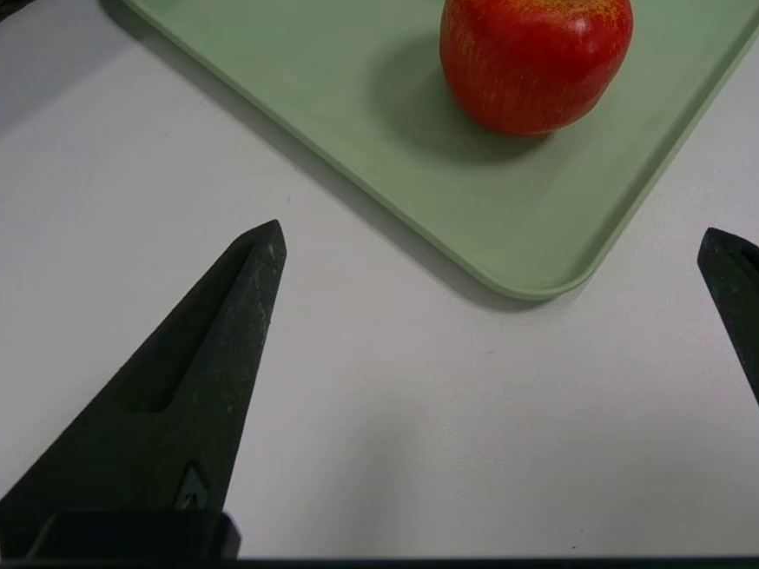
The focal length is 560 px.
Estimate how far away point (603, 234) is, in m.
0.25
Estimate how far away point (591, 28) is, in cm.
20.7
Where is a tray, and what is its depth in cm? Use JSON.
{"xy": [328, 73], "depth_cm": 26.1}
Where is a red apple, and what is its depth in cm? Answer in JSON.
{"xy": [537, 38], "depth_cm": 20.5}
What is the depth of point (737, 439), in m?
0.23
